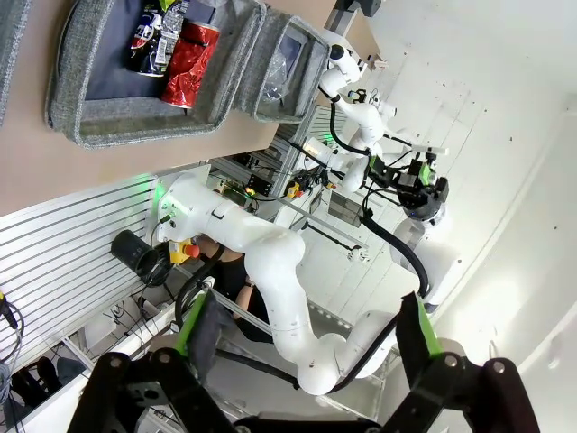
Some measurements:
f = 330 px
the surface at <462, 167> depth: 3.16 meters
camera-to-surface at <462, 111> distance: 2.99 meters
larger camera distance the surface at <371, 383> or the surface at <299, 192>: the surface at <371, 383>
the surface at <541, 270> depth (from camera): 2.11 meters
